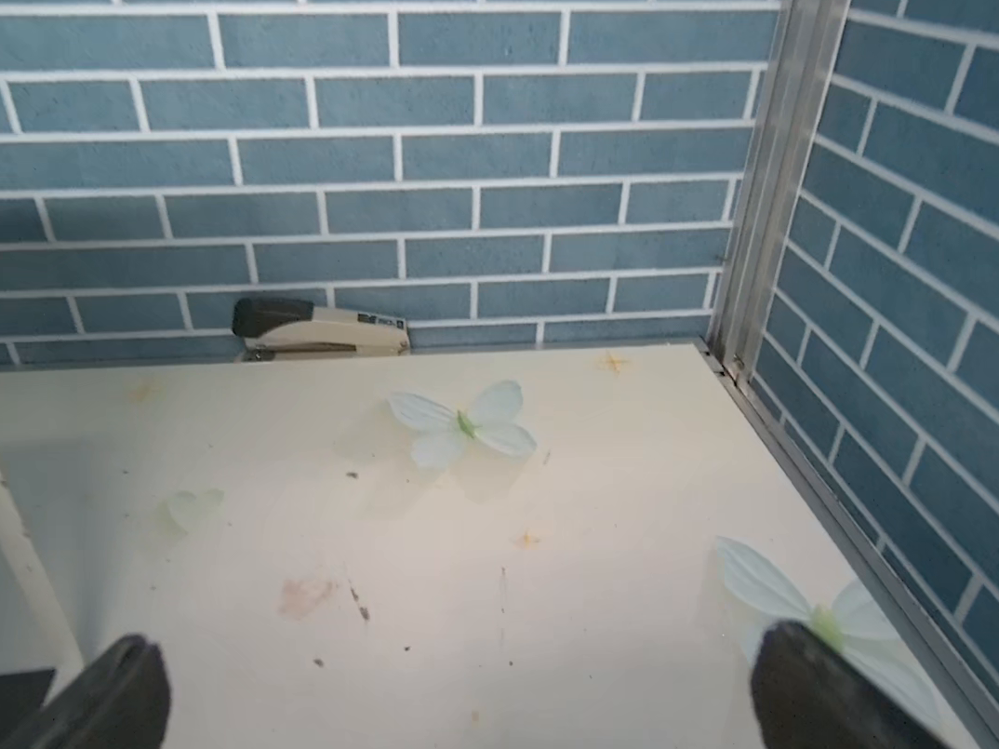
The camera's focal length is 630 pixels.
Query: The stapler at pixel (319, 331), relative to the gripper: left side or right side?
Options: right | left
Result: left
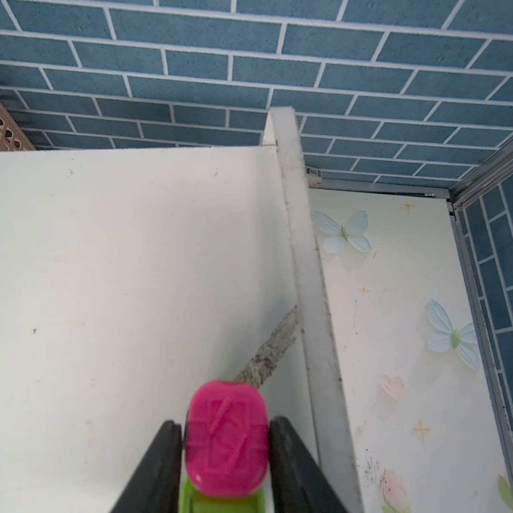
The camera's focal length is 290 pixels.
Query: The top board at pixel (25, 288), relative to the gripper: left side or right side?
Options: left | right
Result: left
